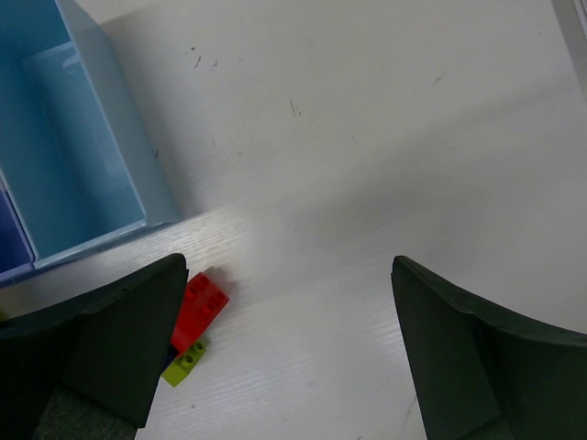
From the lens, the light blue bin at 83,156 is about 11 inches away.
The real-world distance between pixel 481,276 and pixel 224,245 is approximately 9 inches.
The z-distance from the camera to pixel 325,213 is 12 inches.
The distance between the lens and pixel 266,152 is 12 inches.
